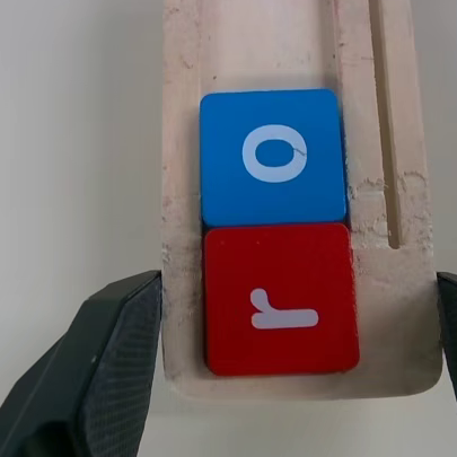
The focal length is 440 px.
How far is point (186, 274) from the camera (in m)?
0.098
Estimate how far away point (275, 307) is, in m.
0.090
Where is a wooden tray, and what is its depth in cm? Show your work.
Location: (363, 170)
Endpoints: (163, 188), (427, 188)
Size in pixels = 427 - 163 = 264 px
Physical size: about 6.1 cm
Distance = focal length * physical size / size in pixels = 440 * 6.1 / 264 = 10.2 cm
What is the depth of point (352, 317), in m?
0.090
